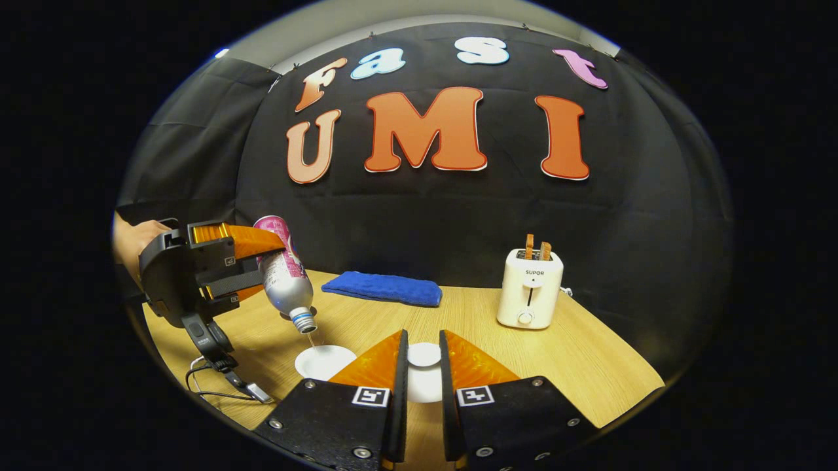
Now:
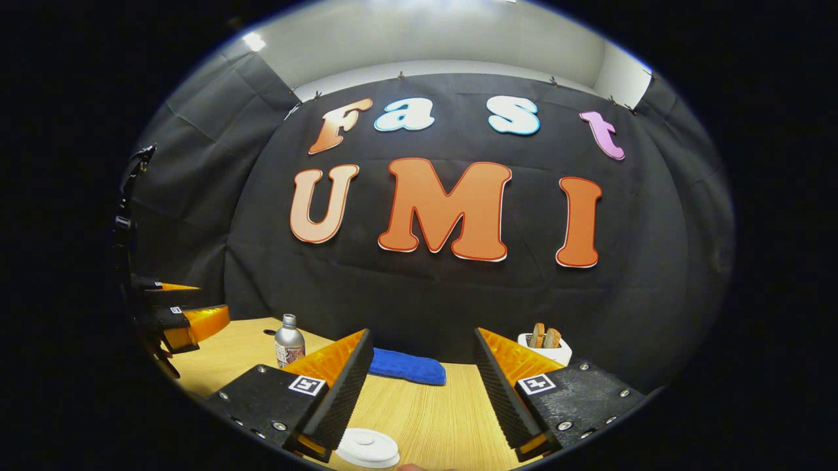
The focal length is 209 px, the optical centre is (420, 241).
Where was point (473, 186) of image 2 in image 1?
[445, 106]
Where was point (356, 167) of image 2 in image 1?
[338, 111]
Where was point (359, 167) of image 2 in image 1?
[341, 110]
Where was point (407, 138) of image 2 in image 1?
[381, 80]
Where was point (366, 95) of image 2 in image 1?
[341, 55]
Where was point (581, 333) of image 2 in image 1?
[579, 251]
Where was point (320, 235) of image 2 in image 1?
[314, 173]
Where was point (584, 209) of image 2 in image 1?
[566, 124]
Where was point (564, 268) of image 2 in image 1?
[552, 179]
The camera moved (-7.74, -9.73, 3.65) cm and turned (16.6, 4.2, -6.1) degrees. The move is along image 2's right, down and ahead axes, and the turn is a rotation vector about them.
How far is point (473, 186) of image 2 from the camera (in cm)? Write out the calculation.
Match in image 1: (445, 106)
Lens distortion: too large to triangulate
Depth by eye ≈ 57.4 cm
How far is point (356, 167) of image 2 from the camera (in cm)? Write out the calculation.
Match in image 1: (338, 111)
Lens distortion: too large to triangulate
Depth by eye ≈ 68.9 cm
